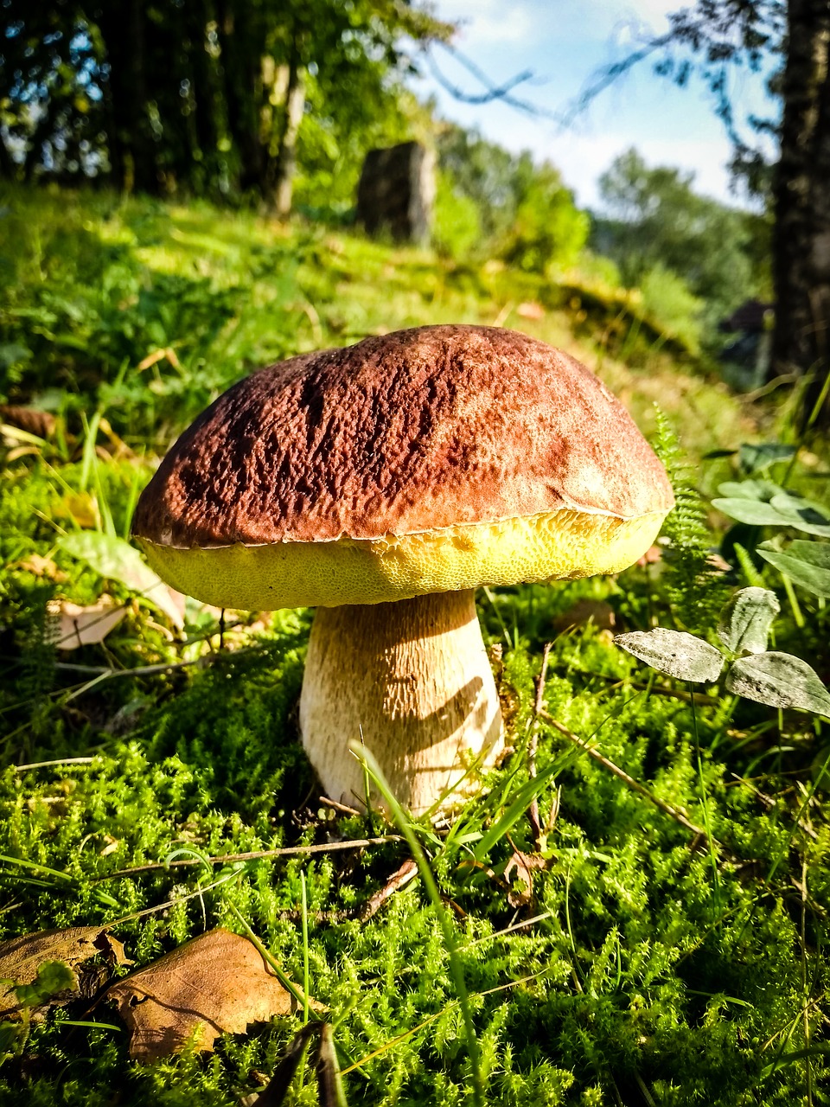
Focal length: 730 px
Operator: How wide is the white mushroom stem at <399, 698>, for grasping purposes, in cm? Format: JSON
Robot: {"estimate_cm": 4.7}
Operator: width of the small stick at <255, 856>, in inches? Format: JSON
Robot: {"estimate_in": 0.1}
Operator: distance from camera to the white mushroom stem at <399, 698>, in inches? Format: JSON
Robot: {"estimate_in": 6.8}
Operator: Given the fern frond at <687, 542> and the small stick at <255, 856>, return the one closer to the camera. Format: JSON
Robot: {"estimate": "small stick"}
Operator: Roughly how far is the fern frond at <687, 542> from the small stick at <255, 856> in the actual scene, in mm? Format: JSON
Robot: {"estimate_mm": 137}
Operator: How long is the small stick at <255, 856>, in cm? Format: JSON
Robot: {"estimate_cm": 6.6}
